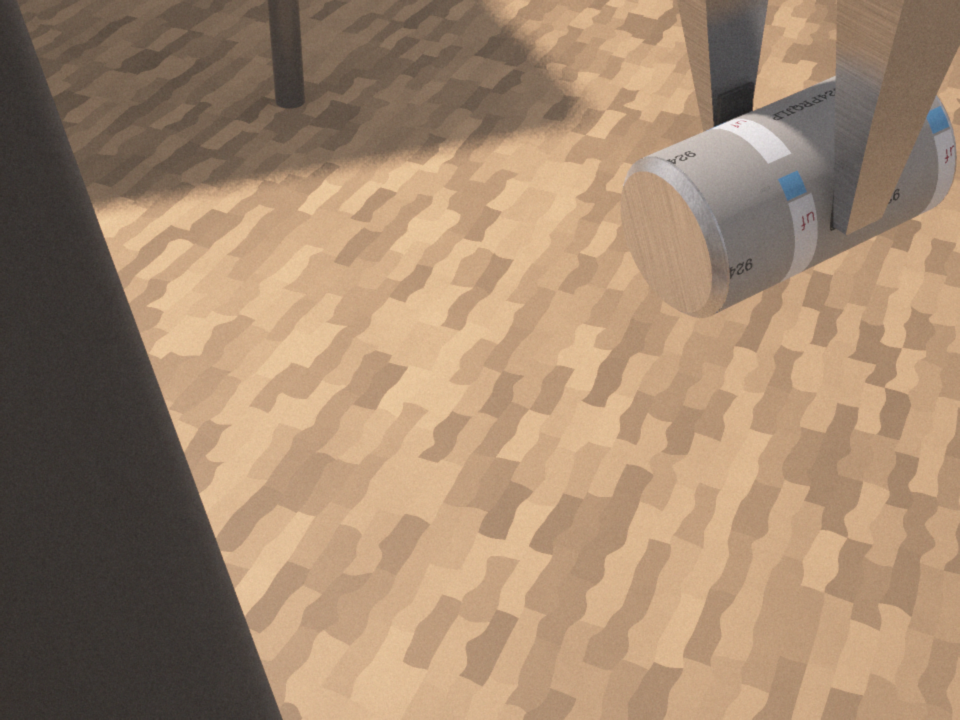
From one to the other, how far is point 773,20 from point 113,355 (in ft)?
4.359

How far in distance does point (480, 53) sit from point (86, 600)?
118.6 centimetres

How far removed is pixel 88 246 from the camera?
0.182m

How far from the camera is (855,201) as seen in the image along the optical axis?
1.569 ft

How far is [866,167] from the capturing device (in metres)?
0.465

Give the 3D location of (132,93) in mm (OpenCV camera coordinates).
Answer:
(-329, -252, 1250)

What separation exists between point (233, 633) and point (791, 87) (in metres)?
1.146

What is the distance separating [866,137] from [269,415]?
0.533m

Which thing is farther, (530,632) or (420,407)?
(420,407)

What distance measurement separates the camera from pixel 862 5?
420mm

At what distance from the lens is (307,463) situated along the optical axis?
0.858 m

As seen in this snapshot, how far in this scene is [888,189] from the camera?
1.593ft

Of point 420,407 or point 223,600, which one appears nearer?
point 223,600

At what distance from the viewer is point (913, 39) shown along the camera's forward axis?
16.60 inches

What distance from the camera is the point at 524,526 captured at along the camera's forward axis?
819 millimetres

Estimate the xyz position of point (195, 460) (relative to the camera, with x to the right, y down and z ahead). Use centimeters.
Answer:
(-18.5, 6.5, 85.8)

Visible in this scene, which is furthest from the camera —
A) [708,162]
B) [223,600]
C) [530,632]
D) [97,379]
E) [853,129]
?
[530,632]
